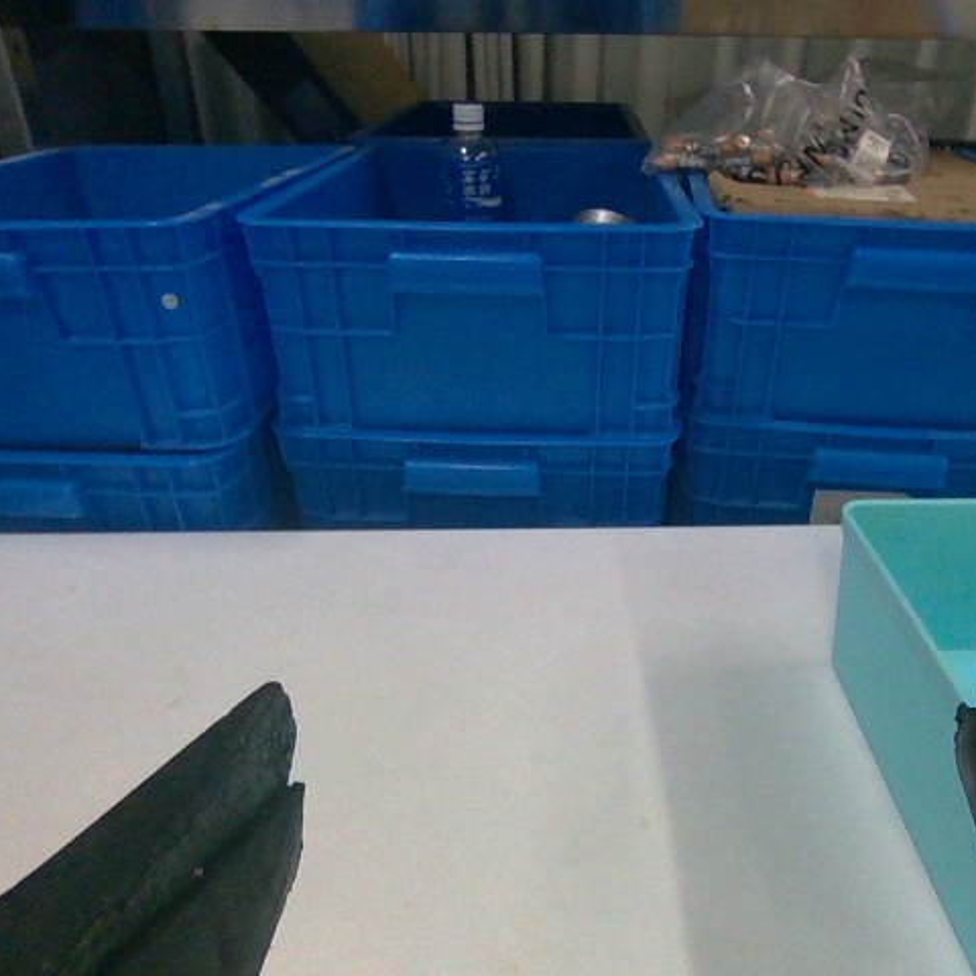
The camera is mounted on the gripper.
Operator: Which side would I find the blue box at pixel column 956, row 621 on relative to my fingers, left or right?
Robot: My answer: right.
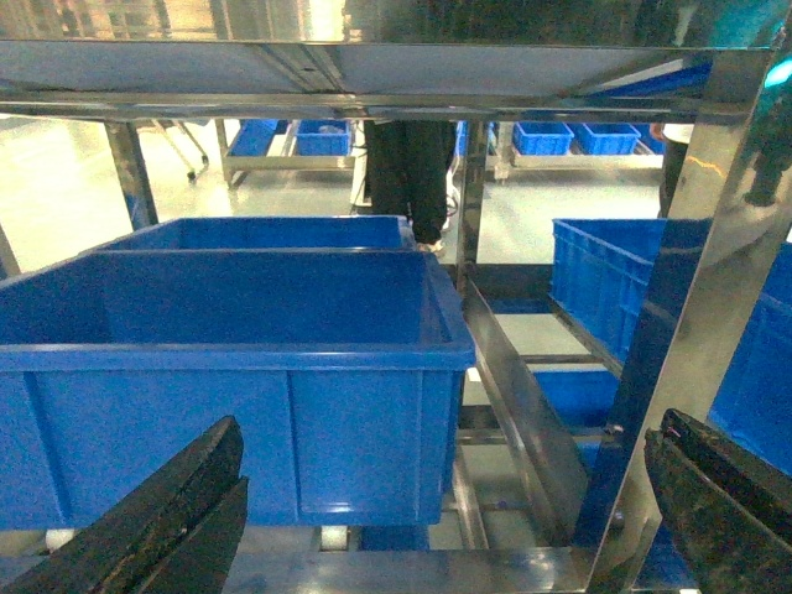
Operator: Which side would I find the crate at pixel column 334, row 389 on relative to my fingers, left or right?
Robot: My answer: left.
